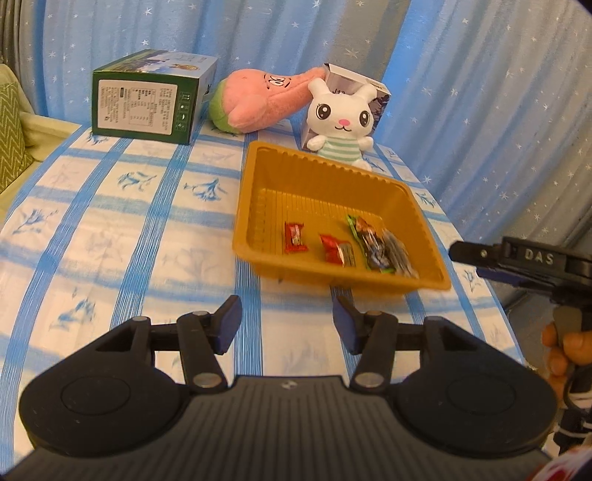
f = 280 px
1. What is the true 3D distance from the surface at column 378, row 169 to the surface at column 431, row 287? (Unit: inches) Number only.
15.5
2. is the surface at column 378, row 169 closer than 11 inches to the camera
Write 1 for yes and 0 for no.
0
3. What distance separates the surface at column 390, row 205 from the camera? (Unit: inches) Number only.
17.6
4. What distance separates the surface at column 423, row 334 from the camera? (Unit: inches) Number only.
3.3
